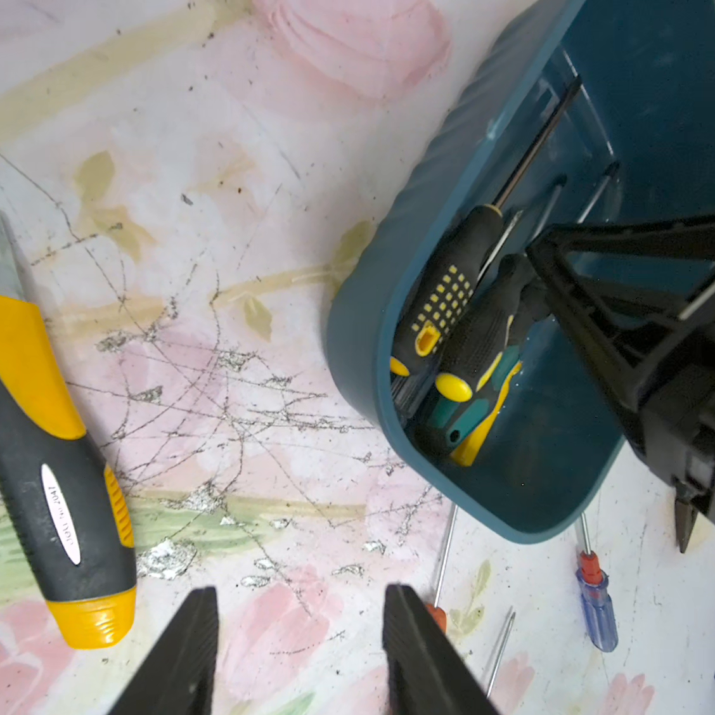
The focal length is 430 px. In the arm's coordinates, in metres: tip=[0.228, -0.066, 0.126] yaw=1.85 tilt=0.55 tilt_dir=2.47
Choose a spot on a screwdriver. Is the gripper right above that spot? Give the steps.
Screwdriver: at (594, 579)
Going straight down, the gripper lands at: (192, 454)
Offset right in the picture ≈ 0.300 m
Offset up in the picture ≈ -0.139 m
Picture right, in the arm's axes = (cos(yaw), sin(yaw)) = (cos(1.85), sin(1.85)) = (-0.276, 0.961)
Picture up, in the arm's axes = (-sin(yaw), cos(yaw)) = (-0.961, -0.276)
Move = offset right * picture right + offset up * picture up = 0.300 * (-0.276, 0.961) + (-0.139) * (-0.961, -0.276) = (0.051, 0.327) m
Target = tip + move = (0.228, -0.066) + (0.051, 0.327) = (0.279, 0.261) m
Length of the move = sqrt(0.051^2 + 0.327^2) = 0.331 m
Lined up (within 0.02 m)? 0.331 >= 0.02, so no
